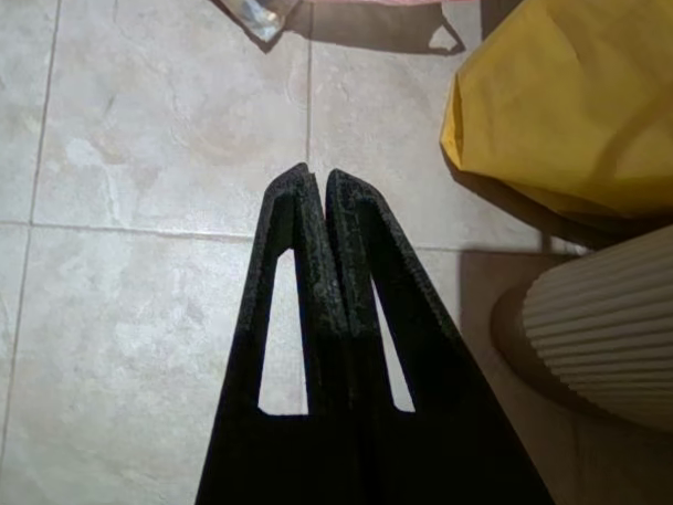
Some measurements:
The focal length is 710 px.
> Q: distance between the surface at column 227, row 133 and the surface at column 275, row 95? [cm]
7.5 cm
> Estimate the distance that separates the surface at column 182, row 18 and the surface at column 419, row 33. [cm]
29.1 cm
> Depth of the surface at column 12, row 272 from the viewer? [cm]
72.7 cm
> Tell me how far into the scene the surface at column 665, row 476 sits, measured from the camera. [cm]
77.3 cm
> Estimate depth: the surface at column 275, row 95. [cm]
82.7 cm
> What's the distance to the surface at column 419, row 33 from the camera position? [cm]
87.6 cm
